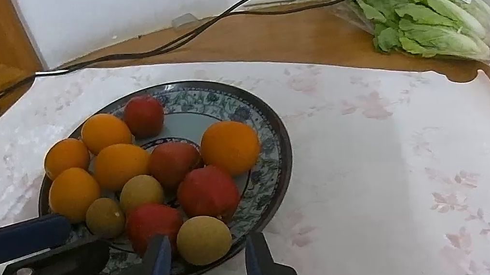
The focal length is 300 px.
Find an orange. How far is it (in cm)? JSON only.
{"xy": [228, 143], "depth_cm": 16.5}
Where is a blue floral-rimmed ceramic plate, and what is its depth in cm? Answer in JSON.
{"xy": [194, 106], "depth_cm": 23.8}
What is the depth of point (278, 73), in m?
0.270
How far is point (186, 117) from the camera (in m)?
0.235
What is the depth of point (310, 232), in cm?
15.6
